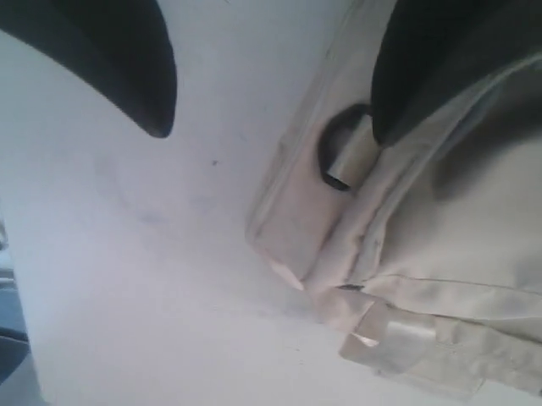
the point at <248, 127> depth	408mm
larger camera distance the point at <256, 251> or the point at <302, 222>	The point at <256, 251>
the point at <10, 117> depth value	444mm
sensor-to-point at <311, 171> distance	266mm
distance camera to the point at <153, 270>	505mm
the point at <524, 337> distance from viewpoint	345mm
